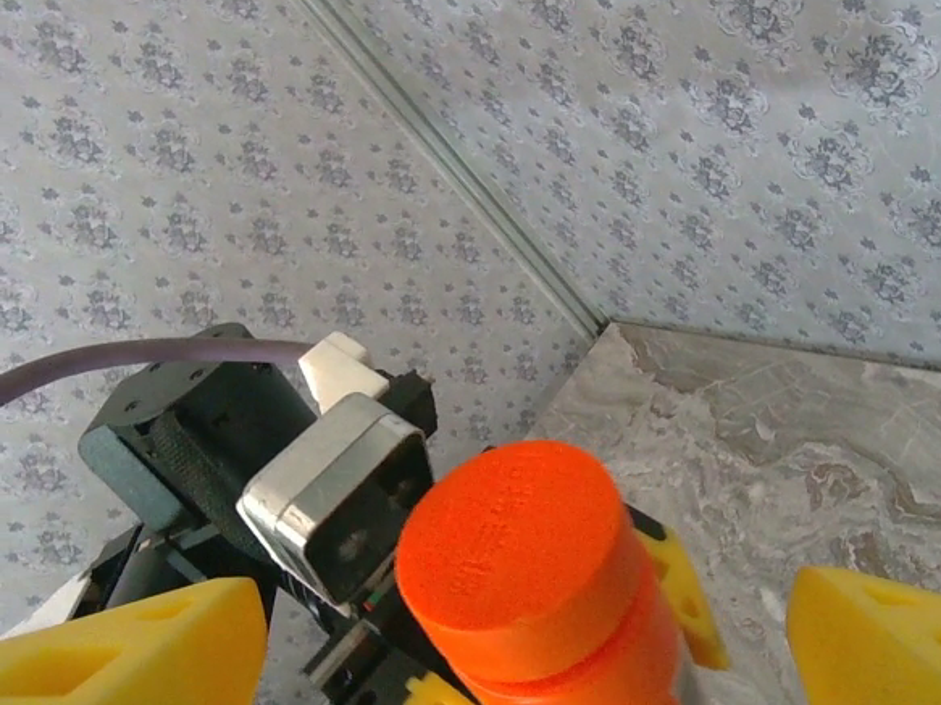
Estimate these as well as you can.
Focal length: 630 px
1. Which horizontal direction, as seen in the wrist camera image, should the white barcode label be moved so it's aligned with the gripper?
left
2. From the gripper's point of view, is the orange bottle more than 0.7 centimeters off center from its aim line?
yes
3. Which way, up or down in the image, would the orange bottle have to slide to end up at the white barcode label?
down
